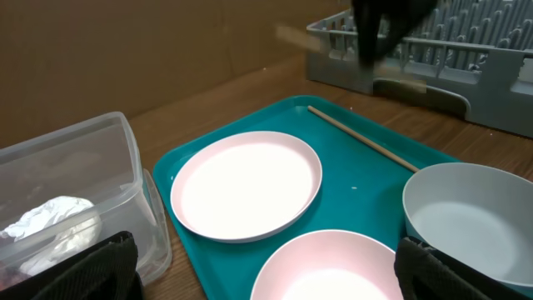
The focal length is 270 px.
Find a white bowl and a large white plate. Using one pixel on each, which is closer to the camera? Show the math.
White bowl: at (470, 217), depth ≈ 26.1 cm
Large white plate: at (247, 183), depth ≈ 34.6 cm
Comparison: 26.1 < 34.6
Closer: white bowl
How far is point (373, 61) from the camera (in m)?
0.302
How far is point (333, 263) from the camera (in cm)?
22.7
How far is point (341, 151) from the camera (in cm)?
37.5
